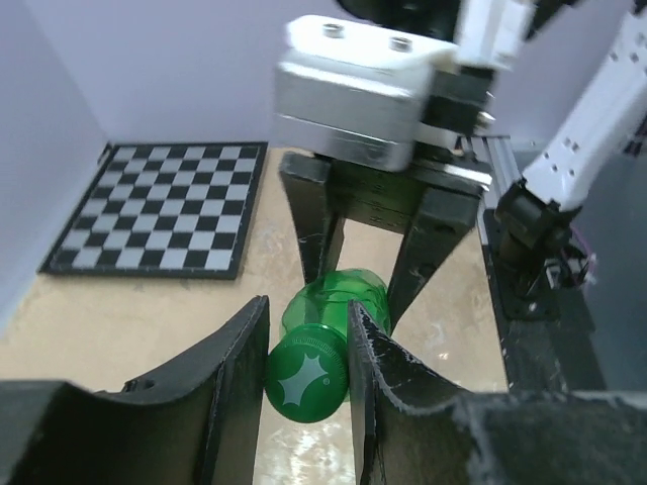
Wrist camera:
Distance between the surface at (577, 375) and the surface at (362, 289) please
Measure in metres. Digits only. 0.426
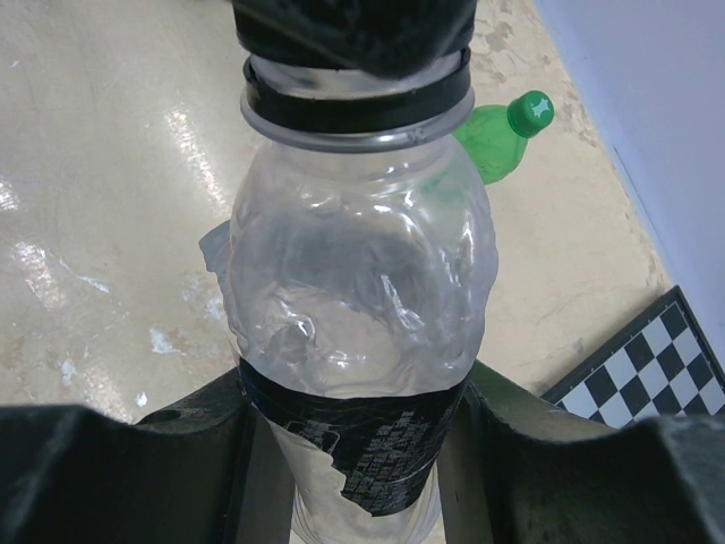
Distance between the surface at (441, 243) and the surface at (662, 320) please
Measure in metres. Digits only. 0.577
